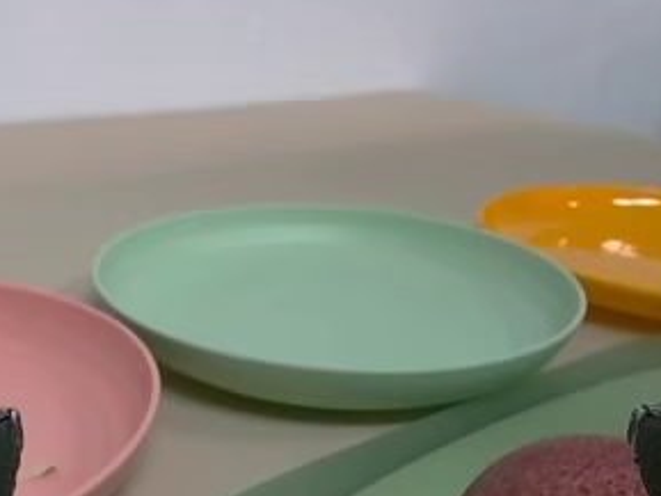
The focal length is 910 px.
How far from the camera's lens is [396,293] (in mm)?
390

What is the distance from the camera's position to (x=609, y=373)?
0.33 metres

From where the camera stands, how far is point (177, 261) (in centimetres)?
39.0

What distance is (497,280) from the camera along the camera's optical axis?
15.30 inches

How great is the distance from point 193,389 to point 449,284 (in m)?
0.14

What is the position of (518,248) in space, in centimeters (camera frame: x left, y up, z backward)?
(-7.8, -0.1, -39.2)

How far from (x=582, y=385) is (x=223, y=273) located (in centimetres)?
15.9

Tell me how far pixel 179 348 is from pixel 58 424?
0.143 feet

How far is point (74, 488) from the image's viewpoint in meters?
0.22

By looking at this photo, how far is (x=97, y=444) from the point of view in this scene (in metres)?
0.24

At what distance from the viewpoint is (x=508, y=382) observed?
300 millimetres

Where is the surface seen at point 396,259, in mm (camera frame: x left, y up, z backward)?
(-30, -6, -425)

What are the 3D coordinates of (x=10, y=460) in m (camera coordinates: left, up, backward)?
(0.035, -0.023, -0.095)

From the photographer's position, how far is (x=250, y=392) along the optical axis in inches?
10.88

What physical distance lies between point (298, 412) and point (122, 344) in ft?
0.20

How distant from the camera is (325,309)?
0.37 m

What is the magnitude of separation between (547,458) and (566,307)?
0.593 ft
